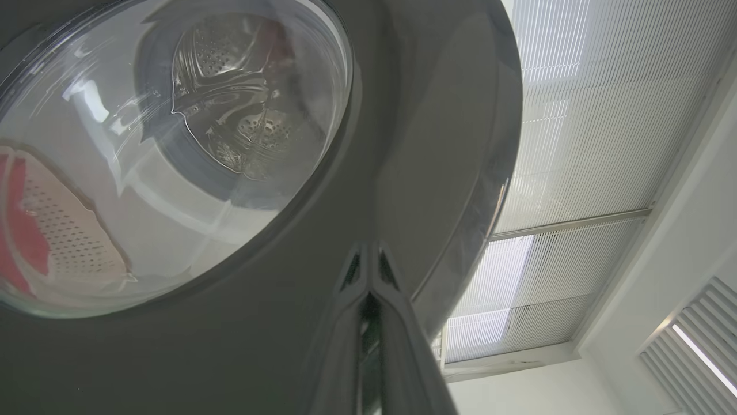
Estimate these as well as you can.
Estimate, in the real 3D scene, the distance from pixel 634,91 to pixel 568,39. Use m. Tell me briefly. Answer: 0.5 m or so.
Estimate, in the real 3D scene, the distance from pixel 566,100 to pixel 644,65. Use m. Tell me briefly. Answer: 0.4 m or so.
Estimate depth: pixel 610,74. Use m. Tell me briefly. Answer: That's 1.2 m.
